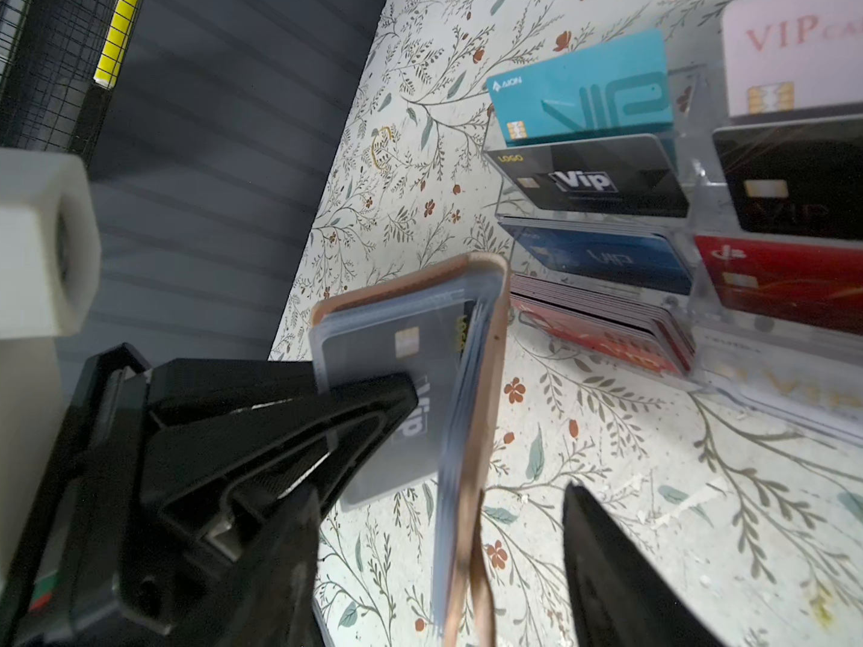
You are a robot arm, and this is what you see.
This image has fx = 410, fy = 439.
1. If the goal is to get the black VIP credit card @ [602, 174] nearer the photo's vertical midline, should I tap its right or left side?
right
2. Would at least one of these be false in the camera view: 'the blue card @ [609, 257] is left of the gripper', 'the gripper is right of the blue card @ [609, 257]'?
yes
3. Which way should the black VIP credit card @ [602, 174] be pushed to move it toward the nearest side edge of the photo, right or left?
right
